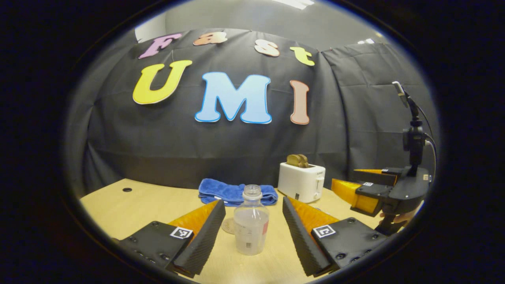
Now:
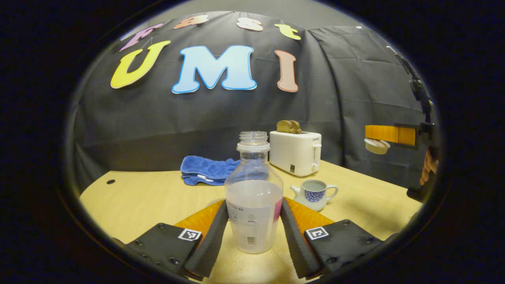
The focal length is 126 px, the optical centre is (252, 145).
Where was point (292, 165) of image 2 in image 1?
[297, 194]
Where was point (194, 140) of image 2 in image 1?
[213, 165]
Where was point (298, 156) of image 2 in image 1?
[303, 186]
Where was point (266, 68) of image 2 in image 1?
[281, 99]
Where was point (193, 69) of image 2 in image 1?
[215, 98]
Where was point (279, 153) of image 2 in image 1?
[287, 182]
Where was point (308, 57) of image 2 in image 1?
[321, 85]
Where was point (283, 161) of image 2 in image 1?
[289, 189]
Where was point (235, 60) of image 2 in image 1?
[253, 92]
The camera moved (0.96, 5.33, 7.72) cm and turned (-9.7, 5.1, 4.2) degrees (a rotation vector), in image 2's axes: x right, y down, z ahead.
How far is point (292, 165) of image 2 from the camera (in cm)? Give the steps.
Same point in image 1: (297, 194)
Lens distortion: too large to triangulate
Depth ≈ 45.4 cm
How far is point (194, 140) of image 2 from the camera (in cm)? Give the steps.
Same point in image 1: (213, 165)
Lens distortion: small
Without the rotation = (213, 165) rotated by (9.7, -5.1, -4.2) degrees = (202, 147)
Shift in x = 202 − 194 = 8 px, too small to triangulate
Depth ≈ 50.1 cm
